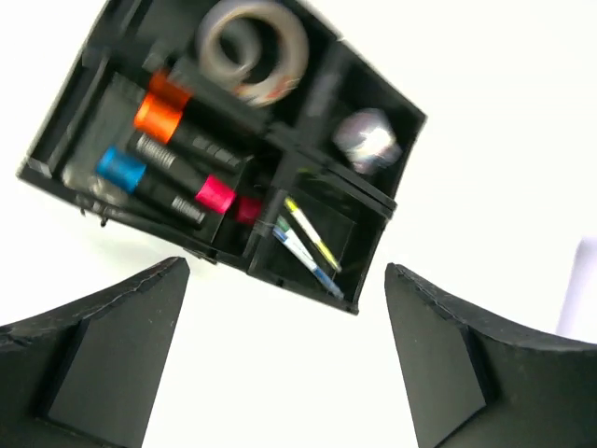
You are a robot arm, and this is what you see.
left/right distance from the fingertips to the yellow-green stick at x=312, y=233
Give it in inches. 0.8 in to the right.
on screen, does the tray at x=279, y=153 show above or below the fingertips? Above.
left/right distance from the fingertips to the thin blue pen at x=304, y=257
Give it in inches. 0.5 in to the right.
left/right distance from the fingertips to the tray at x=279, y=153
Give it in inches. 0.5 in to the left.
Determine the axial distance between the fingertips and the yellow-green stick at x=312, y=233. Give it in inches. 7.3 in.
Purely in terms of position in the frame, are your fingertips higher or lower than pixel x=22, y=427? Higher.
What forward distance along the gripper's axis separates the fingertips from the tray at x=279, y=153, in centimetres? 17.9 cm.
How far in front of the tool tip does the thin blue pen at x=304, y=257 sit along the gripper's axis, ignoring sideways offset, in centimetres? 15.6 cm.
